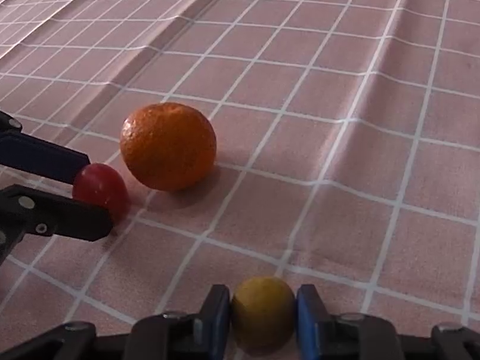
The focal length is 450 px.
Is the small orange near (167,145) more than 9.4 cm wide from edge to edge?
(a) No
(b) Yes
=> a
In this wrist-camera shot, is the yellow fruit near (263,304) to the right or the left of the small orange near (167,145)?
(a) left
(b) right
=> b
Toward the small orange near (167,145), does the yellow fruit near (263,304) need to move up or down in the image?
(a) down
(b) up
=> b
